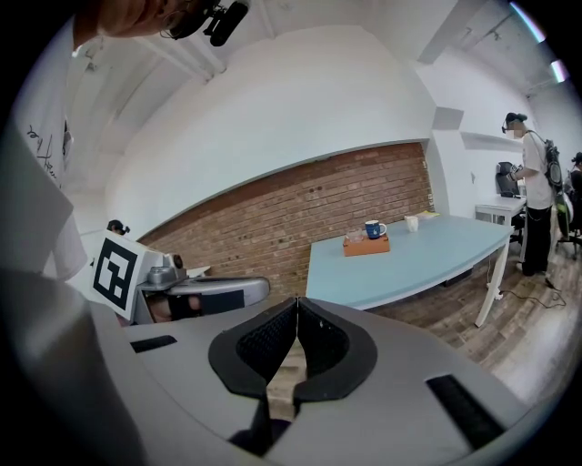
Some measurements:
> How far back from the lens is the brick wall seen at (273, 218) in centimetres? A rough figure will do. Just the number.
121
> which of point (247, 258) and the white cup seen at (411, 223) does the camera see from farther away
point (247, 258)
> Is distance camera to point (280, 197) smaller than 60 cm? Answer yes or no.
No
